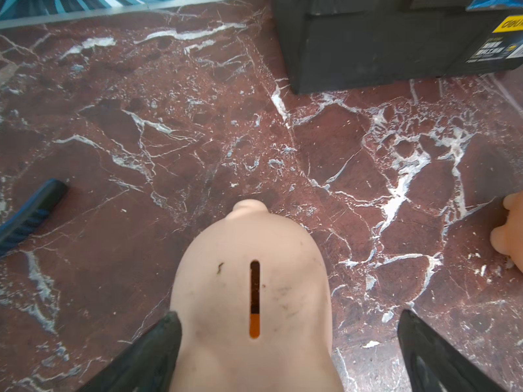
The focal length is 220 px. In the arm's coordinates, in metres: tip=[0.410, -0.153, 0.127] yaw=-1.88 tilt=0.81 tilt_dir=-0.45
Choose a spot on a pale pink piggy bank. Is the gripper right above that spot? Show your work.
Pale pink piggy bank: at (219, 288)
Spot straight below the gripper: (285, 315)
Gap right in the image ≈ -0.031 m
Gap up in the image ≈ 0.011 m
Image right, in the arm's axes = (cos(yaw), sin(yaw)) = (cos(-1.88), sin(-1.88)) = (-0.304, -0.953)
Image up, in the arm's axes = (-sin(yaw), cos(yaw)) = (0.953, -0.304)
Move = gap right * image right + gap up * image up = -0.031 * (-0.304, -0.953) + 0.011 * (0.953, -0.304) = (0.020, 0.026) m
Goal = tip + move = (0.410, -0.153) + (0.020, 0.026) = (0.430, -0.127) m
Length of the move = sqrt(0.020^2 + 0.026^2) = 0.033 m
Lined up (within 0.02 m)? 0.033 >= 0.02, so no
